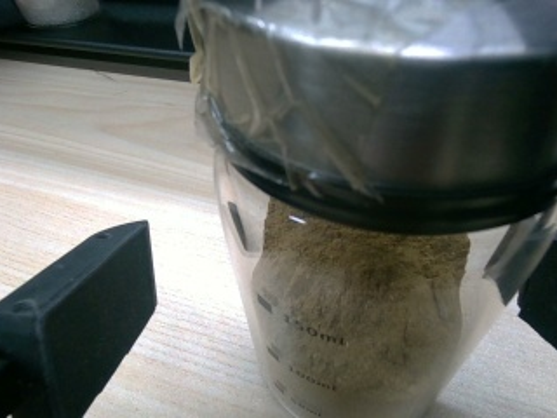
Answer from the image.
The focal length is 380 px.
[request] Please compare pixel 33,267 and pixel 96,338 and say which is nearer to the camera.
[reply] pixel 96,338
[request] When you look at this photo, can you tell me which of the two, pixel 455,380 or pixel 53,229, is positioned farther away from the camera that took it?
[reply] pixel 53,229
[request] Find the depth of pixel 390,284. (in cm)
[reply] 6.9
